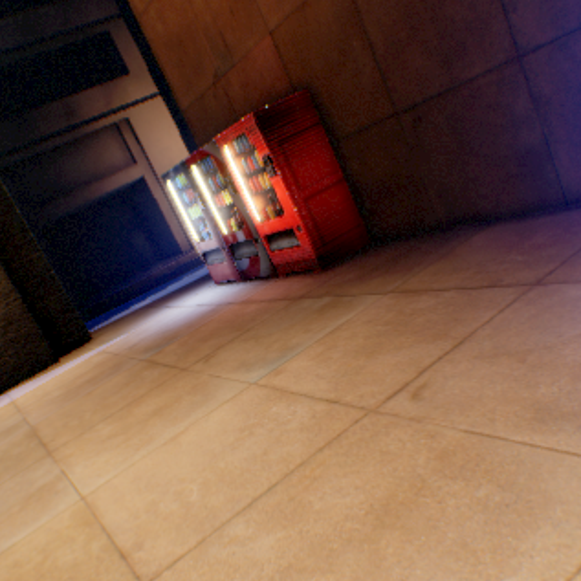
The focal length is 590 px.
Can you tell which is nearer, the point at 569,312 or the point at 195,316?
the point at 569,312

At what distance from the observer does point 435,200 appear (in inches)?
257

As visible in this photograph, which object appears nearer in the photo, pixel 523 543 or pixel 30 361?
pixel 523 543

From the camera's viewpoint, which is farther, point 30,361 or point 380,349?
point 30,361

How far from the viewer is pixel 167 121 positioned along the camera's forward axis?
23066 mm

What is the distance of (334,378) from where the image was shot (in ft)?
12.9

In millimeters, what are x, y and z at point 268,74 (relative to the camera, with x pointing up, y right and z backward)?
(2736, -306, -7754)

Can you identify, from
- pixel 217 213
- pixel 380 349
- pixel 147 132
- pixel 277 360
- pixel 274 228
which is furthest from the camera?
pixel 147 132

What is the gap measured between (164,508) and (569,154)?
4.30 m

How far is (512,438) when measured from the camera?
8.08 feet

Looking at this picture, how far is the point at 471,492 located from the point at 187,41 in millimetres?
8255

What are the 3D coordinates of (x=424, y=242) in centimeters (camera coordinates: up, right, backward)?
(48, 141, -641)

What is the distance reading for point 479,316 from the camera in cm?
386

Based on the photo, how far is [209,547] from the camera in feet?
8.65

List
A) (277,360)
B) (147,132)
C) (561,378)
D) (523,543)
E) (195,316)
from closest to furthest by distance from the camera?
(523,543), (561,378), (277,360), (195,316), (147,132)

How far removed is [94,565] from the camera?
2.92 m

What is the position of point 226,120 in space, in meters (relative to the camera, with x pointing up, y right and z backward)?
(2.54, -1.00, -9.05)

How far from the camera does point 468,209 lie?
20.5 ft

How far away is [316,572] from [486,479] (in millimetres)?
758

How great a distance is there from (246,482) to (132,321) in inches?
316

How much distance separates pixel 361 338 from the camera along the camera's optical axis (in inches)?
175

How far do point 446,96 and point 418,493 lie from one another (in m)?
4.45

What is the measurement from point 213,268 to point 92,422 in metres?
4.77
